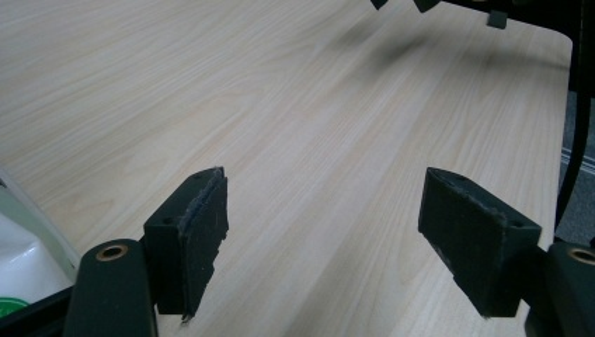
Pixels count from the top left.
> Using depth, how far is the point at (9, 113) from the point at (286, 287)?
A) 64.7 inches
B) 18.6 inches
C) 34.7 inches
D) 10.0 inches
D
> Using depth, how far is the point at (470, 61) from the point at (27, 284)?
A) 14.6 inches
B) 8.2 inches
A
> Using depth, how far is the point at (70, 216) from the point at (459, 238)?
A) 8.1 inches
B) 21.5 inches
C) 13.2 inches
A
> does the point at (459, 238) sit further than 7 inches away from the lens
A) Yes
B) No
B
